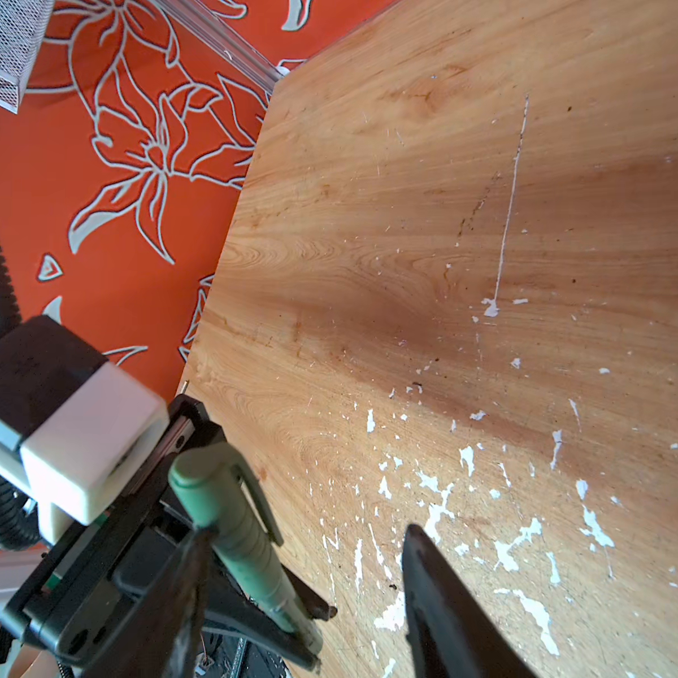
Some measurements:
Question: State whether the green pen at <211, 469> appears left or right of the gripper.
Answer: Left.

